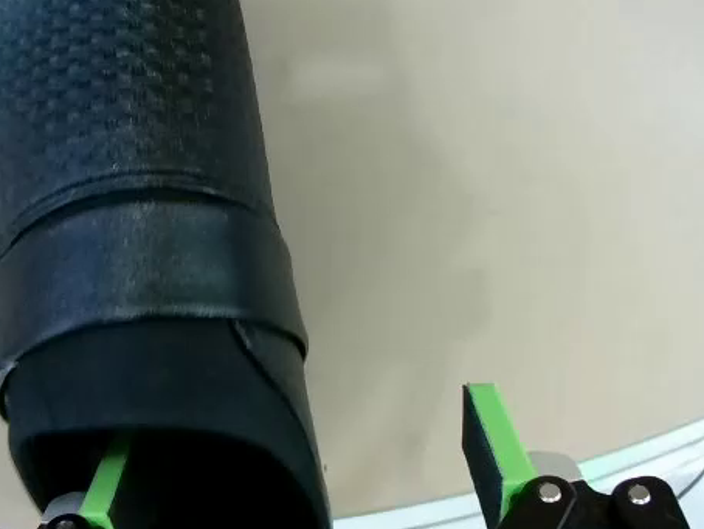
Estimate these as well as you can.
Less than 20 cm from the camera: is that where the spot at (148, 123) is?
Yes

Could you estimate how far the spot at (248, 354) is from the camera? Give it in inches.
4.0 in

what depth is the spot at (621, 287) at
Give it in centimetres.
23.0 cm

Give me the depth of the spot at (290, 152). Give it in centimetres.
17.8 cm

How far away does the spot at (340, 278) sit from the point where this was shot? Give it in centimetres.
19.6 cm

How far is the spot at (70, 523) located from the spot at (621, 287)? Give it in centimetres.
22.4 cm

